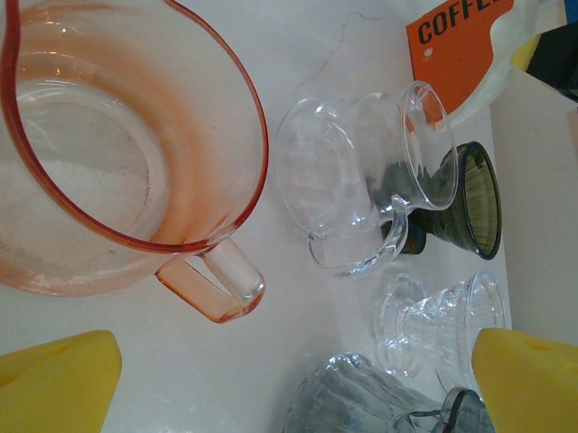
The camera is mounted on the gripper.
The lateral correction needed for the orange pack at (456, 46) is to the right.
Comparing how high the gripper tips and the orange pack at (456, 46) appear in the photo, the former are lower.
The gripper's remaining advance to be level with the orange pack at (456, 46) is 361 millimeters.
